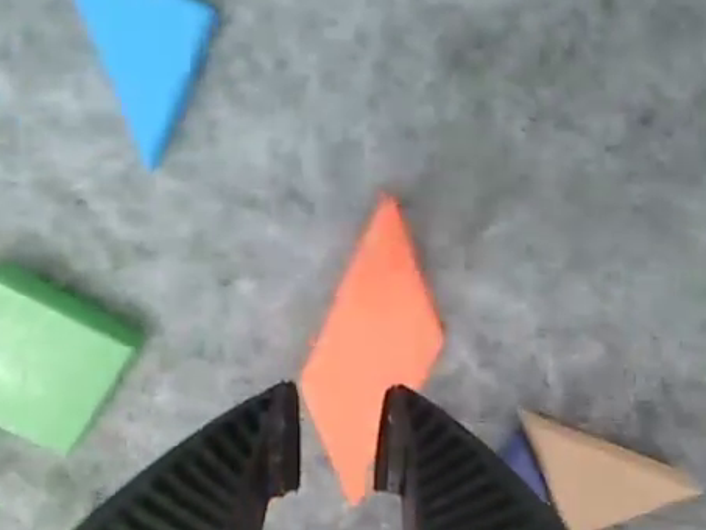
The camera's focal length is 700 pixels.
1. Which is at a greater distance from the camera, the point at (670, 94) or the point at (22, 455)?
The point at (22, 455).
2. Which is at a greater distance from the camera, the point at (169, 459) or the point at (357, 72)?
The point at (357, 72).
3. distance from camera to the tan triangle seen at (599, 477) in cm?
Around 17.3 cm.
4. I want to know how far the point at (652, 376) is from the camera. [cm]
17.3 cm from the camera.
5. how far away is the point at (554, 2) from the camera in this shot
[cm]
15.0 cm, roughly.
6. Where along the depth axis is the point at (321, 282), counting from the camera in cm?
Roughly 16.7 cm from the viewpoint.
7. How long would a straight line from the tan triangle seen at (599, 477) to the point at (357, 72) be in cm?
approx 11.3 cm
